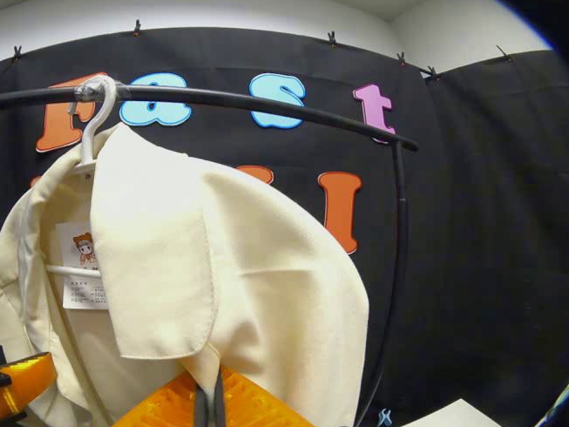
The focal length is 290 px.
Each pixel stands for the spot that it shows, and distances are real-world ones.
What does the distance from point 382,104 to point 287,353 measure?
1211 mm

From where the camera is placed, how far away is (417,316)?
1.108m

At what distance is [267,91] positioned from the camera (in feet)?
2.985

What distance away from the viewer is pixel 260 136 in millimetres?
881

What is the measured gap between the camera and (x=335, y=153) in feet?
3.168

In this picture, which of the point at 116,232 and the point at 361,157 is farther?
the point at 361,157

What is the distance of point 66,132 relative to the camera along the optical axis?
687 mm

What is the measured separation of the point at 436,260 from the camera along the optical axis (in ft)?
3.711

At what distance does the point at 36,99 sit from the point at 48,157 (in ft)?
2.513

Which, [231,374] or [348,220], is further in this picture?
[348,220]

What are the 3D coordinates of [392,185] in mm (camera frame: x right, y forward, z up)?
(437, 1051, 132)

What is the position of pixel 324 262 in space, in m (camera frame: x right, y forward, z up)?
(0.024, 0.160, -0.032)

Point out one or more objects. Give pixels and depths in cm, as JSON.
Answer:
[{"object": "curved black rail", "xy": [253, 102], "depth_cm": 27.6}]

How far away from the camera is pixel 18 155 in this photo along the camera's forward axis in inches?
24.53

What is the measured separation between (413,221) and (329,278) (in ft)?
3.481

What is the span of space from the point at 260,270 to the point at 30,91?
0.268 meters

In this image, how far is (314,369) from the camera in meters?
0.133

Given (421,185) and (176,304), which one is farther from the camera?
(421,185)
